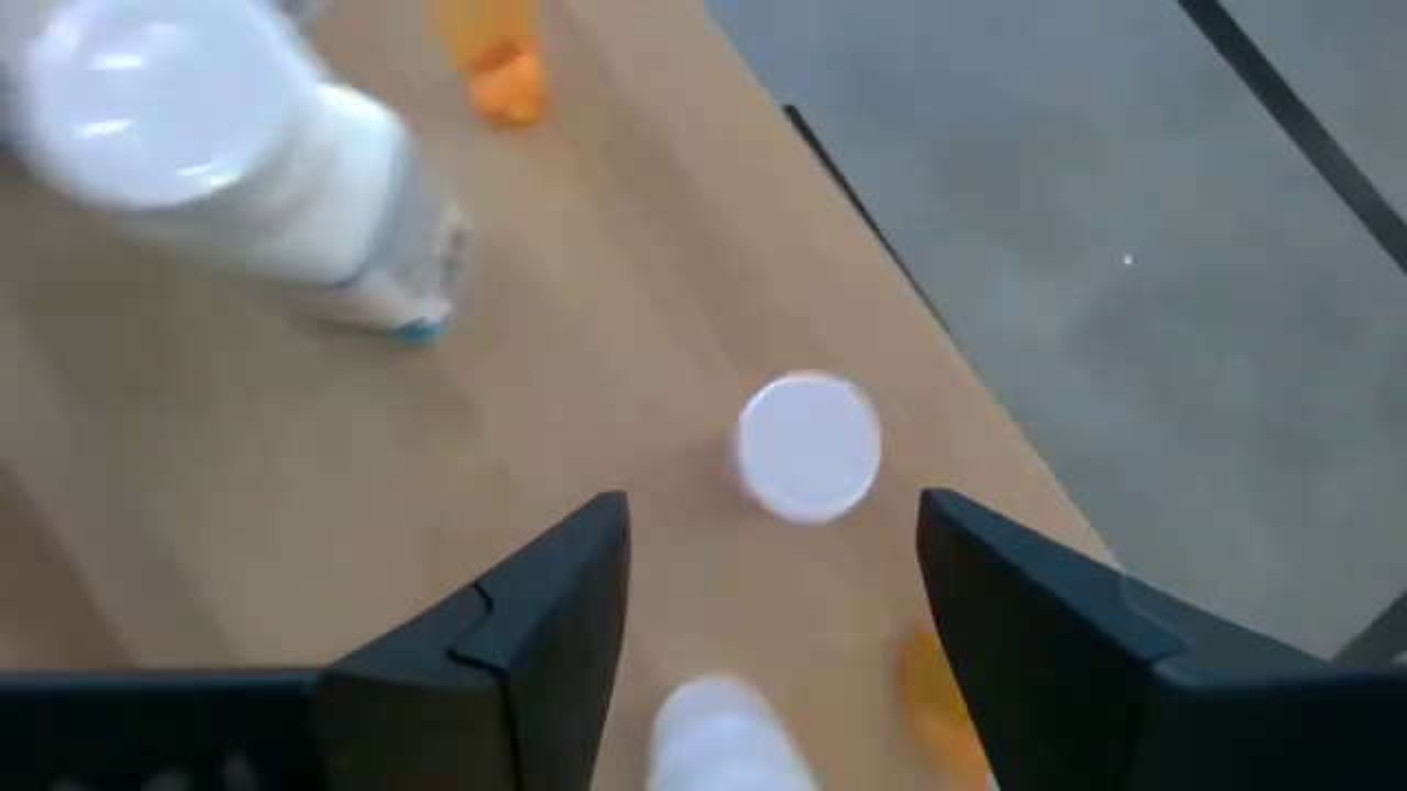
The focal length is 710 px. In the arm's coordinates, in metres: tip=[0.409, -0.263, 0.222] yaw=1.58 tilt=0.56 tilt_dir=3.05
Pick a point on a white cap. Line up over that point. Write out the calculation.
White cap: at (807, 447)
Where the gripper would land: (771, 520)
Offset right in the image ~ 0.007 m
Offset up in the image ~ 0.013 m
Image right, in the arm's axes = (cos(yaw), sin(yaw)) = (cos(1.58), sin(1.58)) = (-0.009, 1.000)
Image up, in the arm's axes = (-sin(yaw), cos(yaw)) = (-1.000, -0.009)
Move = offset right * image right + offset up * image up = 0.007 * (-0.009, 1.000) + 0.013 * (-1.000, -0.009) = (-0.013, 0.007) m
New position = tip + move = (0.409, -0.263) + (-0.013, 0.007) = (0.396, -0.256) m
Length of the move = sqrt((-0.013)**2 + 0.007**2) = 0.015 m
Lined up before moving (within 0.02 m)? 0.015 < 0.02, so yes
